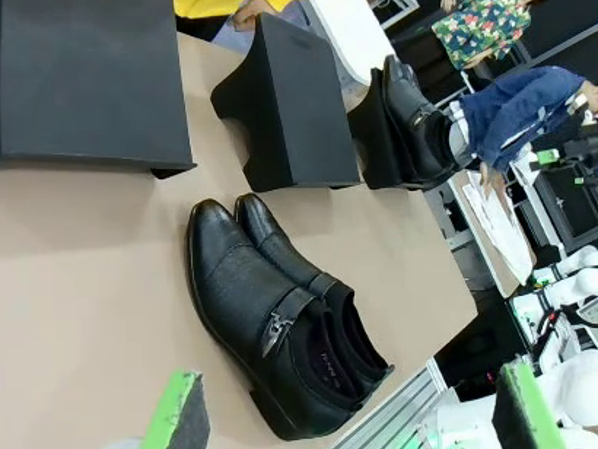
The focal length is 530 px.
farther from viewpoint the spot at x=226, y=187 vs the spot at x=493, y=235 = The spot at x=493, y=235
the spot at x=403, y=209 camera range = 1.128m
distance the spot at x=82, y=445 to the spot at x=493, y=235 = 2.164m
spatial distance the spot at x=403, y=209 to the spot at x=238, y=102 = 0.542m
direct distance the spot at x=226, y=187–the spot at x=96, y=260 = 0.238m
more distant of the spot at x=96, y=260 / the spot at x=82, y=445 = The spot at x=96, y=260
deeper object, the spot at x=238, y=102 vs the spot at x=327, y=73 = The spot at x=327, y=73
